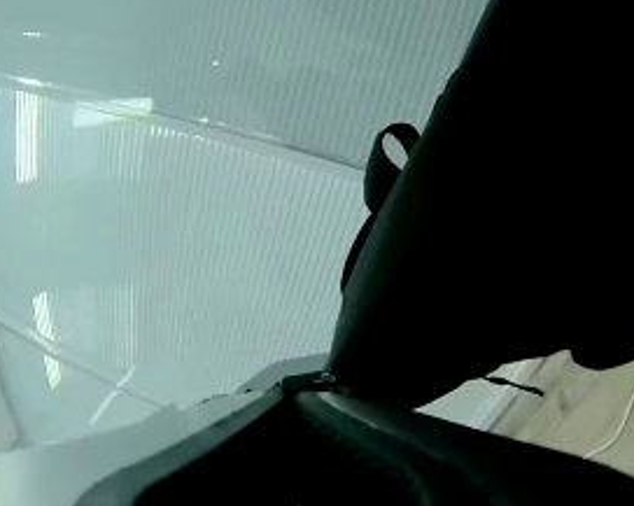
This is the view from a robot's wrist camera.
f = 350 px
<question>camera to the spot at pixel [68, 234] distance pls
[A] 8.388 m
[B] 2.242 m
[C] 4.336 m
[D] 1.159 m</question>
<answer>D</answer>
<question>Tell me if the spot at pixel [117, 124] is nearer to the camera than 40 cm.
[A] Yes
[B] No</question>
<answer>B</answer>
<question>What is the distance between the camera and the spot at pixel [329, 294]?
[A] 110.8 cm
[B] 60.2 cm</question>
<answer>A</answer>
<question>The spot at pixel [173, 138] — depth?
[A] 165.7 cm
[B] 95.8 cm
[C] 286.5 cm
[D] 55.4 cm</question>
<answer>B</answer>
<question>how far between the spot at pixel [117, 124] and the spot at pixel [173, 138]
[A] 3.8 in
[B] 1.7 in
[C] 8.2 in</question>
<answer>C</answer>
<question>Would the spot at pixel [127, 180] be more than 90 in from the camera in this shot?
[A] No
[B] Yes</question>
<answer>A</answer>
